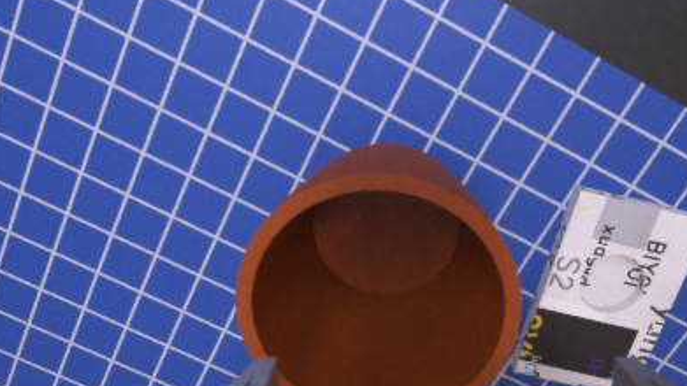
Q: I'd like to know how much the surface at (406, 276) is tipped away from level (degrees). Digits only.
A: 0
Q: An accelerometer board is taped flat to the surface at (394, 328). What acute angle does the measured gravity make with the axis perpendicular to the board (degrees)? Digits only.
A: 83
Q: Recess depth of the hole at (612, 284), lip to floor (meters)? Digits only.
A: 0.005
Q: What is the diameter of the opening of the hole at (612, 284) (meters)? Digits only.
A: 0.023
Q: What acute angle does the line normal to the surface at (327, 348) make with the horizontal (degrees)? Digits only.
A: 6
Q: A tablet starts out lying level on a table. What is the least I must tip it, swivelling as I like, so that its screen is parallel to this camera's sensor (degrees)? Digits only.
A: 17
